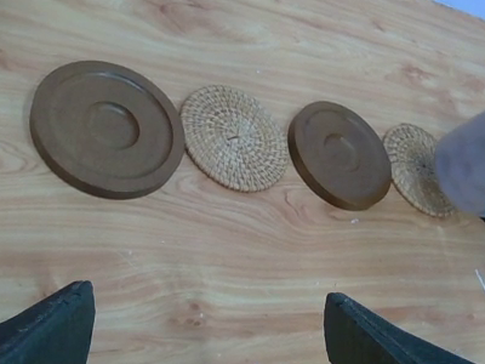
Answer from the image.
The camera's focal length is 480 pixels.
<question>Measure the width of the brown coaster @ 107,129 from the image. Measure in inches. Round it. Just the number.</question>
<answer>4</answer>
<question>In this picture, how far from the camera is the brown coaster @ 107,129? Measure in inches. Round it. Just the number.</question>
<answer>13</answer>
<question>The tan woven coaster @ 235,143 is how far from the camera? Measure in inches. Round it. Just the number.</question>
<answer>15</answer>
